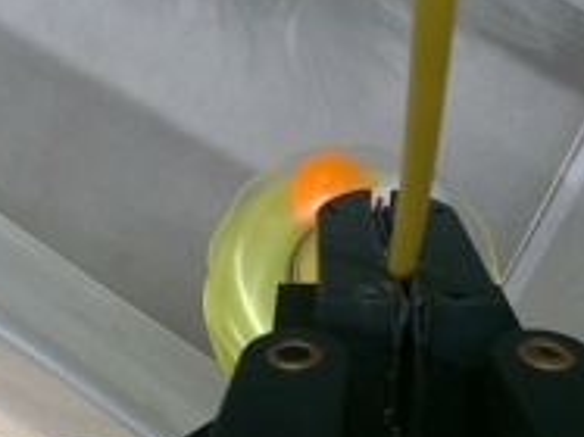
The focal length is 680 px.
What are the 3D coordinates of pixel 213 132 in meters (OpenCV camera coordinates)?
(-0.041, -0.046, 0.365)

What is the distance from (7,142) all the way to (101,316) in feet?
0.38

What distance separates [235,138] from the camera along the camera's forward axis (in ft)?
1.19

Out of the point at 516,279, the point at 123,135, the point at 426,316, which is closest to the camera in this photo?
the point at 426,316

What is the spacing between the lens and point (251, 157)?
362 millimetres

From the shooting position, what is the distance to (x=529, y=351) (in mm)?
74

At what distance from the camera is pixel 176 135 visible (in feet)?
1.20

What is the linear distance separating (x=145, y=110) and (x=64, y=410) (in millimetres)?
161

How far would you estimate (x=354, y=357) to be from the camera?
0.278 feet

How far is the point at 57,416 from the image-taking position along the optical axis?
353 millimetres

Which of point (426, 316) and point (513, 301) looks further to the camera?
point (513, 301)

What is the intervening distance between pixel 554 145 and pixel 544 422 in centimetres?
32.0

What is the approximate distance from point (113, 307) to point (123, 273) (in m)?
0.02

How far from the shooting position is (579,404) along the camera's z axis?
6.4 cm

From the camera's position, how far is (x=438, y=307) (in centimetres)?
8.0

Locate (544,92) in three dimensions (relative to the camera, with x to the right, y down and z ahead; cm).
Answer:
(13.6, -6.8, 35.8)

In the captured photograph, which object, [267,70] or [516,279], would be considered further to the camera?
[267,70]

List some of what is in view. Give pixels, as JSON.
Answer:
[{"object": "orange ball", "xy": [332, 182]}, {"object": "thin yellow stick", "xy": [432, 35]}, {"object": "yellow round toy", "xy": [245, 279]}]
